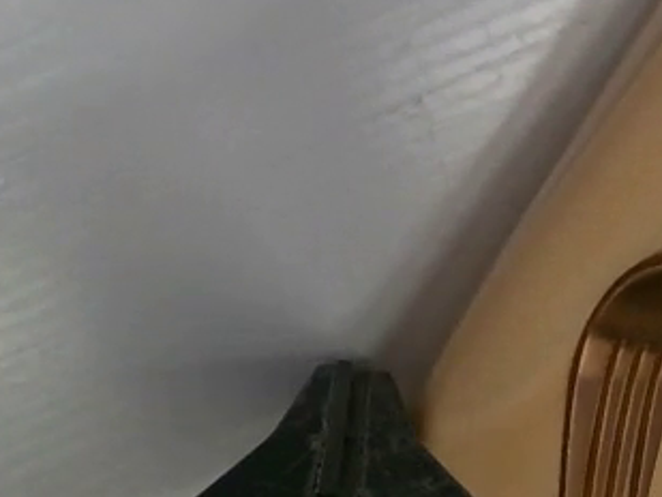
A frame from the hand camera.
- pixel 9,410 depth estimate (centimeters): 14.0
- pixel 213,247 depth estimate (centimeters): 13.5
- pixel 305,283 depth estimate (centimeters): 14.1
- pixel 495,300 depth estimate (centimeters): 14.2
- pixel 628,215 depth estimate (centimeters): 13.6
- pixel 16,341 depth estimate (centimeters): 13.5
